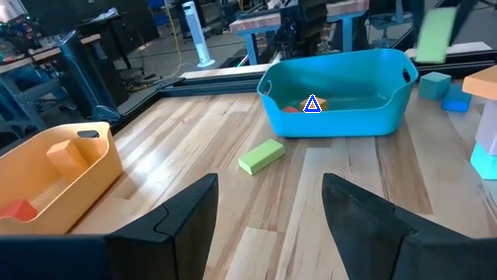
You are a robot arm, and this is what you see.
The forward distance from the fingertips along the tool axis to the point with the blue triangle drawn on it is 302mm.
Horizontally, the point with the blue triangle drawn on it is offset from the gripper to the right.
